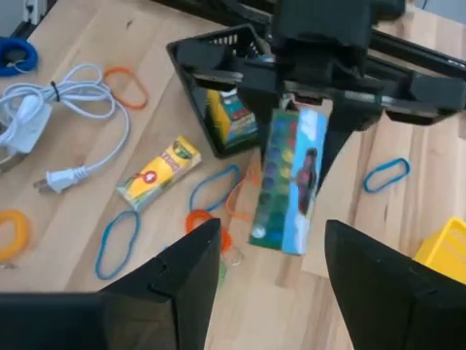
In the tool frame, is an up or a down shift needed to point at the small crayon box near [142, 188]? Move the gripper down.
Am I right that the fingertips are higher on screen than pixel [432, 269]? Yes.
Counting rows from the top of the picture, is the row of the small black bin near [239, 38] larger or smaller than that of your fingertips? The row number is smaller for the small black bin near [239, 38].
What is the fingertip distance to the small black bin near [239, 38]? Something like 356 mm.
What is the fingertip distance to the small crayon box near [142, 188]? Something like 269 mm.
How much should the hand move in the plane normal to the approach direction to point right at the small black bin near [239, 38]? Shift 24 mm to the left and 81 mm up.
